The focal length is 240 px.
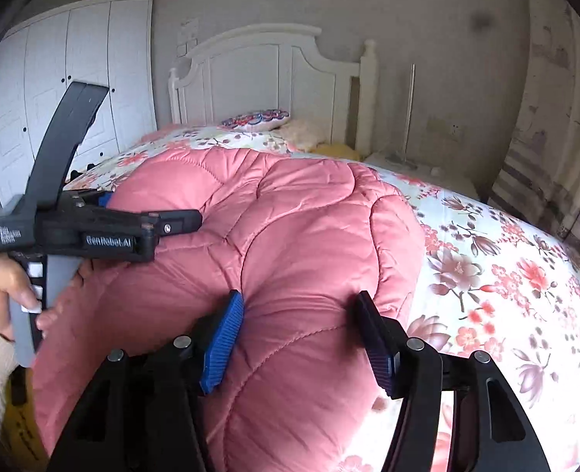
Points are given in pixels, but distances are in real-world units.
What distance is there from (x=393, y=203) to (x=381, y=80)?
1.043 meters

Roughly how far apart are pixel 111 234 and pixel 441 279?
0.968 ft

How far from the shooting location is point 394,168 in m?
0.890

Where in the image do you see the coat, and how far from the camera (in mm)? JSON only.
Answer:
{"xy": [289, 234], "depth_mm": 141}

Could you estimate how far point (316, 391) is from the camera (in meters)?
0.078

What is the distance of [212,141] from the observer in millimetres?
506

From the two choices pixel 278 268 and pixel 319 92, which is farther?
pixel 319 92

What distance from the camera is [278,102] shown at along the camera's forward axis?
1.180m

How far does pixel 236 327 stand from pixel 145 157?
506mm

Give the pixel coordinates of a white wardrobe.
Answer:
(64,79)

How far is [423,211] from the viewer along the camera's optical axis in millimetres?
338

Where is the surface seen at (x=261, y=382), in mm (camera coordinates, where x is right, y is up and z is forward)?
(-12, -58, 81)

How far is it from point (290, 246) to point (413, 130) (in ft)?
3.563

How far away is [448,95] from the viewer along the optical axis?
2.444ft

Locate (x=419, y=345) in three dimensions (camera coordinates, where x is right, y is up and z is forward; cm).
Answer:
(4.4, -3.8, 6.8)

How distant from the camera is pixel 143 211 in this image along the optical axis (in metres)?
0.151

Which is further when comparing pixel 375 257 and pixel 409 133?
pixel 409 133

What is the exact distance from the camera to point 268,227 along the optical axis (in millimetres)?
149

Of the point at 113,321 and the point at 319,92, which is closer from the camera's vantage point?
the point at 113,321
